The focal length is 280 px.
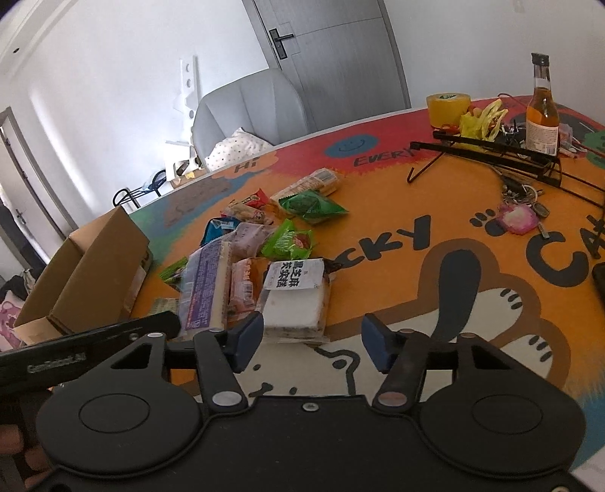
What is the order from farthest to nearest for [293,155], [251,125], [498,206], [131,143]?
[131,143], [251,125], [293,155], [498,206]

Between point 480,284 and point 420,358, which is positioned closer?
point 420,358

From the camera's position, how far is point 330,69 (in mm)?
1672

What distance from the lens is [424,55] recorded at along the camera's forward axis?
1186mm

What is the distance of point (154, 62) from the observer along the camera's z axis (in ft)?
4.945

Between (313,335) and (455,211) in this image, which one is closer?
(313,335)

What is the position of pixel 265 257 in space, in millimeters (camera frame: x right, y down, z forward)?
(-49, 9, 301)

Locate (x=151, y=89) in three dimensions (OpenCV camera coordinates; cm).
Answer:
(-121.5, -121.6, 164.0)

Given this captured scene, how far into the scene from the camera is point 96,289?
254 millimetres

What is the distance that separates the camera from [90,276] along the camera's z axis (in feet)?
0.824

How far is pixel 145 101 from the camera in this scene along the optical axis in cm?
169.5

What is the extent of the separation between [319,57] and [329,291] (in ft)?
6.313

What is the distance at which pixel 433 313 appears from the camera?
0.192m

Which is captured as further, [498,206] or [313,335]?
[498,206]

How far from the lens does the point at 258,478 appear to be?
35 mm

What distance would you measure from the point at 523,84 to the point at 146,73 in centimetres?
228.0

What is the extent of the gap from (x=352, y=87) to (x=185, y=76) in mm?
1198

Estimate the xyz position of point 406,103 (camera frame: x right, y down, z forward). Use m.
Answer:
(0.708, -1.084, 1.810)

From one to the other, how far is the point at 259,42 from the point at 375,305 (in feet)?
6.495

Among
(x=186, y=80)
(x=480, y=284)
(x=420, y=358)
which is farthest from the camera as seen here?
(x=186, y=80)

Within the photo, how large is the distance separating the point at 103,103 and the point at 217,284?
8.191ft

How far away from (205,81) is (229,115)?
98.1cm

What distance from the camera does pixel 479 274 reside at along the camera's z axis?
0.200 m
